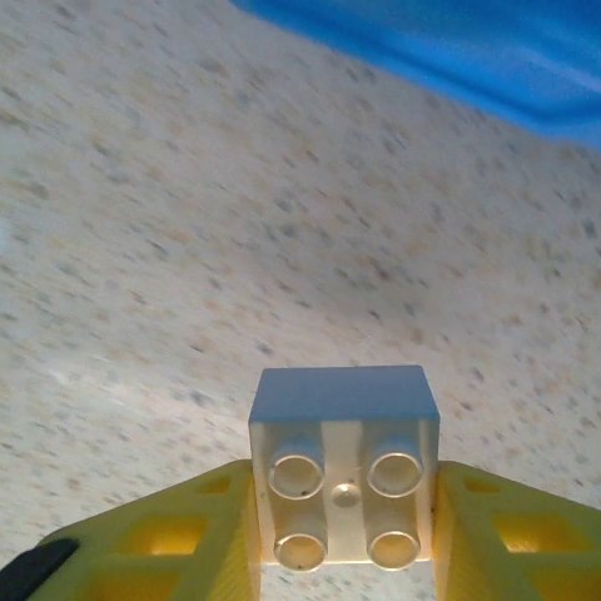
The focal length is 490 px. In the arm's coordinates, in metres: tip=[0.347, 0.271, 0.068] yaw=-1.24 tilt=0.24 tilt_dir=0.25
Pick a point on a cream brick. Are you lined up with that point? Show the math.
Cream brick: pixel (343, 438)
Spot straight below the gripper: (347, 487)
Gap right in the picture ≈ 0.000 m
Gap up in the picture ≈ 0.015 m
Picture right, in the arm's axes = (cos(yaw), sin(yaw)) = (cos(-1.24), sin(-1.24)) = (0.325, -0.946)
Picture up, in the arm's axes = (-sin(yaw), cos(yaw)) = (0.946, 0.325)
Move = gap right × picture right + gap up × picture up = 0.000 × (0.325, -0.946) + 0.015 × (0.946, 0.325) = (0.014, 0.005) m
Goal = tip + move = (0.347, 0.271) + (0.014, 0.005) = (0.361, 0.276) m
Distance to move = √(0.014² + 0.005²) = 0.015 m
Lined up (within 0.02 m)? 0.015 < 0.02, so yes
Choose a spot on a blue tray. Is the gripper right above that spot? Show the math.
Blue tray: pixel (539, 63)
Spot straight below the gripper: (347, 487)
Gap right in the picture ≈ 0.032 m
Gap up in the picture ≈ 0.075 m
Picture right, in the arm's axes = (cos(yaw), sin(yaw)) = (cos(-1.24), sin(-1.24)) = (0.325, -0.946)
Picture up, in the arm's axes = (-sin(yaw), cos(yaw)) = (0.946, 0.325)
Move = gap right × picture right + gap up × picture up = 0.032 × (0.325, -0.946) + 0.075 × (0.946, 0.325) = (0.081, -0.006) m
Goal = tip + move = (0.347, 0.271) + (0.081, -0.006) = (0.428, 0.265) m
Distance to move = √(0.081² + (-0.006)²) = 0.081 m
Lined up (within 0.02 m)? 0.081 ≥ 0.02, so no
